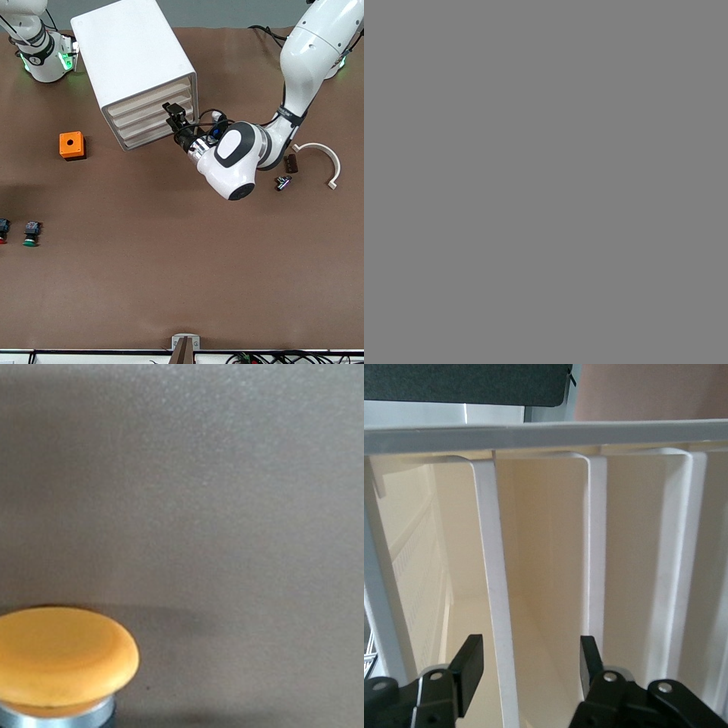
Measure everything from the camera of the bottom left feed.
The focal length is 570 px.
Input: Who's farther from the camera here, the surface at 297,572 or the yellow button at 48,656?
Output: the surface at 297,572
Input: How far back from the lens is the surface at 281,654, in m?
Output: 0.158 m or so.
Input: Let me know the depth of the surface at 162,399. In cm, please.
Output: 13.5 cm or so.
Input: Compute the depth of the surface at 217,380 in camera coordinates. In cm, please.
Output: Estimated at 13.7 cm.
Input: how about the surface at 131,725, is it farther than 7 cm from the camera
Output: Yep.
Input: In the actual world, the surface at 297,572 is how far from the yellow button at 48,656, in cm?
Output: Just about 6.9 cm.
